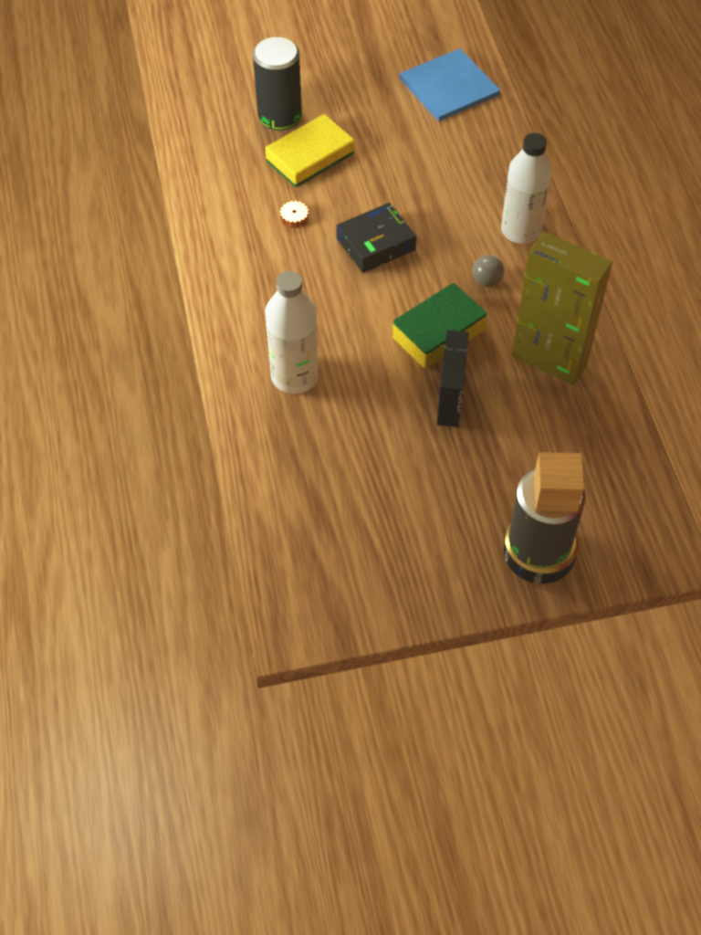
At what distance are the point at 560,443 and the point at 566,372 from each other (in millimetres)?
98

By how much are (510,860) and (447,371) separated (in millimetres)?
1021

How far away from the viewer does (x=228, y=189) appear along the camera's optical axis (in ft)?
6.138

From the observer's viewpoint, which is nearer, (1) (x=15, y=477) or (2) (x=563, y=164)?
(1) (x=15, y=477)

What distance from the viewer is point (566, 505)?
1.403 metres

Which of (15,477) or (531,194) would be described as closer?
(531,194)

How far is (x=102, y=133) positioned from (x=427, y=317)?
1748 millimetres

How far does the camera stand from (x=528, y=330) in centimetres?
165.0

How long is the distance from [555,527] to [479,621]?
6.27 inches

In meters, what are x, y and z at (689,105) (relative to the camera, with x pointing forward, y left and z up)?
(3.226, -0.834, 0.890)

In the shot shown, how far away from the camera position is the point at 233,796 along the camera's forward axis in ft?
7.514

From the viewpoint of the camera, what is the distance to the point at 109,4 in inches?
135.32

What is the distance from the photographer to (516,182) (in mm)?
1727

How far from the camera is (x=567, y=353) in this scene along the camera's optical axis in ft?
5.383

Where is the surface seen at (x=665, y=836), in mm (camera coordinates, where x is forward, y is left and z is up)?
(2250, -541, -634)

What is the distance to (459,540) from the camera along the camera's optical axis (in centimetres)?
156.1

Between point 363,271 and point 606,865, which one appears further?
point 606,865
